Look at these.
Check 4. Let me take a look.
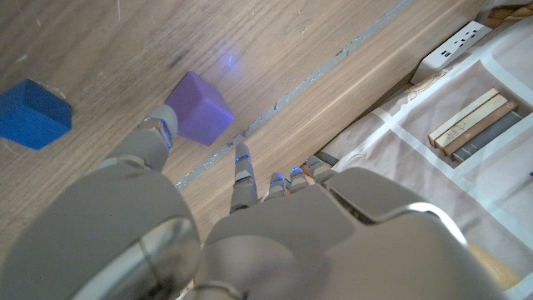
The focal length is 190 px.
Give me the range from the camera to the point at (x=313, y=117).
Around 34.9 centimetres
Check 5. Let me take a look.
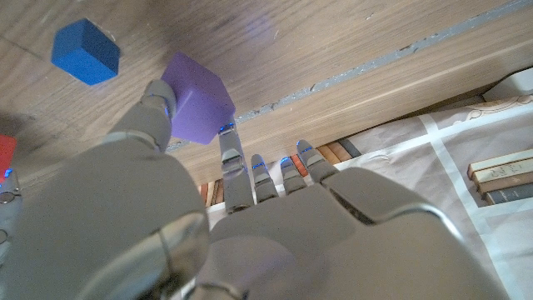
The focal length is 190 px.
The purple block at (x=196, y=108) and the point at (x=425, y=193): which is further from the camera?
The point at (x=425, y=193)
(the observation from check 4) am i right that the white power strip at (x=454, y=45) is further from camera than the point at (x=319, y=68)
Yep
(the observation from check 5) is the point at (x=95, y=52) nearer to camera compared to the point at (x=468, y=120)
Yep
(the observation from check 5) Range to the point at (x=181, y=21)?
Around 14.0 centimetres
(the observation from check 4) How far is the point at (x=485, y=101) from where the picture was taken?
Around 37.6 centimetres
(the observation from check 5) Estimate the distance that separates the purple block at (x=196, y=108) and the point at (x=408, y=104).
Around 41.4 centimetres
